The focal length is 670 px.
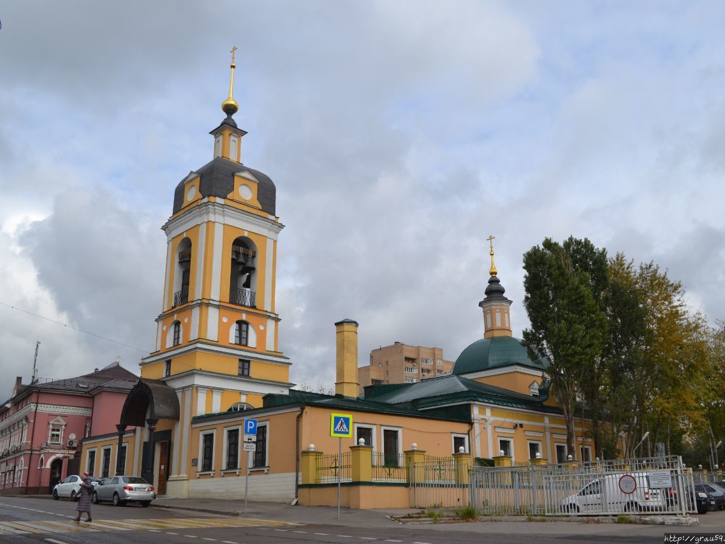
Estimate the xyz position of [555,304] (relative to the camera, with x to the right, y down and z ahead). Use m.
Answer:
(10.11, 1.71, 34.92)

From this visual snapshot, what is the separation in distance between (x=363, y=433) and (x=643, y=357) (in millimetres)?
17029

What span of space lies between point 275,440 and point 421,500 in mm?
6602

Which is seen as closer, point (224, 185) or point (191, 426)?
point (191, 426)

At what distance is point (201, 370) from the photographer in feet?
110

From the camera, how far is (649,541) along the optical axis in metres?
12.6

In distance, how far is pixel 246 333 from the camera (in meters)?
36.9

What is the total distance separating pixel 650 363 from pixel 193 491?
24858 millimetres

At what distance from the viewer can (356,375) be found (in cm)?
3666

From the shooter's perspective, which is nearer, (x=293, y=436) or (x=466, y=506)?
(x=466, y=506)

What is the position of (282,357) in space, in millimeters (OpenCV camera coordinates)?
(-4572, 4855, 37868)

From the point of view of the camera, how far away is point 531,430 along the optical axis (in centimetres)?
3698

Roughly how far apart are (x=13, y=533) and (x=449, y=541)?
8.64 metres

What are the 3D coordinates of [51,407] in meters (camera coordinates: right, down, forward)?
(-24.27, 10.61, 52.13)

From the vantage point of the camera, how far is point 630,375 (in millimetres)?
35957

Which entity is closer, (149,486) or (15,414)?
(149,486)

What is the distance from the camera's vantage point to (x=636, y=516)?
17261 millimetres

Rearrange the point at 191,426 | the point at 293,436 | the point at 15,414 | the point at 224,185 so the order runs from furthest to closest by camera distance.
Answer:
the point at 15,414 → the point at 224,185 → the point at 191,426 → the point at 293,436

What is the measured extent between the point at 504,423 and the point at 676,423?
11.7 meters

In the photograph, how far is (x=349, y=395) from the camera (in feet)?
116

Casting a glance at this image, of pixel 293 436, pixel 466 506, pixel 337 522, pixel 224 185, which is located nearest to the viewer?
pixel 337 522

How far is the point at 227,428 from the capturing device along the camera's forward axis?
29.8 m

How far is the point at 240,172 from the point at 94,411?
25.5 meters
